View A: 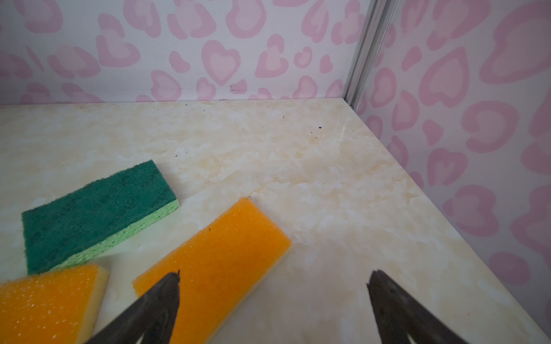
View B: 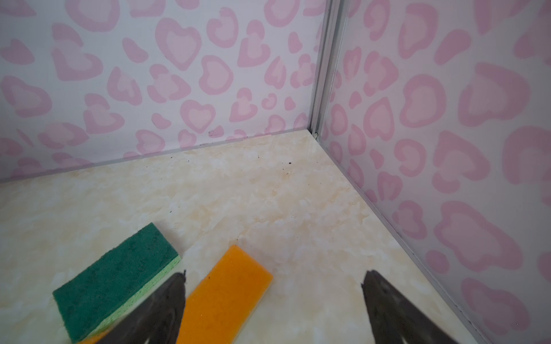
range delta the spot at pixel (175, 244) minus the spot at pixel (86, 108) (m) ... -0.076
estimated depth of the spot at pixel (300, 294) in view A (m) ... 0.170
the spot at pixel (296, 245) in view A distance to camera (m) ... 0.199
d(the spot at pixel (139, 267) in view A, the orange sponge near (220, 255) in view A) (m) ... 0.078
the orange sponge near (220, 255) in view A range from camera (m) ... 0.169
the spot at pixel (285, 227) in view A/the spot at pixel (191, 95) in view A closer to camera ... spot at pixel (285, 227) in view A
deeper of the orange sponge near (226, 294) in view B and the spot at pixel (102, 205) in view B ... spot at pixel (102, 205) in view B
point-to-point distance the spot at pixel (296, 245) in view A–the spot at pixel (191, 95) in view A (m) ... 0.367
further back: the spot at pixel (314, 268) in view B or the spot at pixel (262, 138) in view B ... spot at pixel (262, 138) in view B
